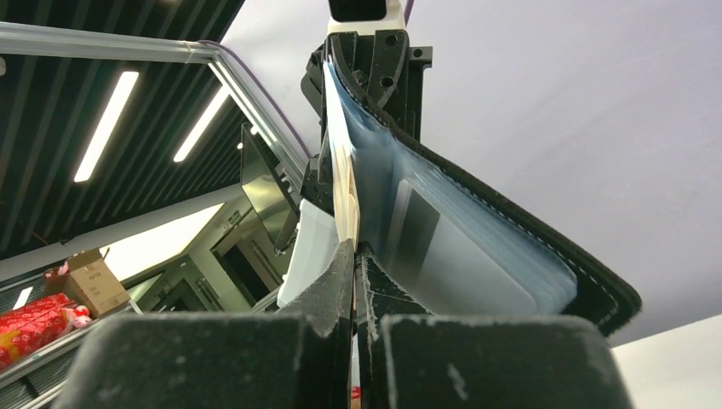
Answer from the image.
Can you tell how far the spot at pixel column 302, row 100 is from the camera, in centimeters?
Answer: Depth: 76.8cm.
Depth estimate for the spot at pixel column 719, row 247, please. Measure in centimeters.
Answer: The depth is 52.1cm.
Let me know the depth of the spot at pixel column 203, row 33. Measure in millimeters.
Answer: Estimated at 2327mm.
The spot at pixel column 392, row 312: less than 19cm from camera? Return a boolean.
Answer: True
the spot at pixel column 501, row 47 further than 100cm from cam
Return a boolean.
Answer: False
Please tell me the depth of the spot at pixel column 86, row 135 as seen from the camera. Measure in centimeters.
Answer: Maybe 245.5cm.
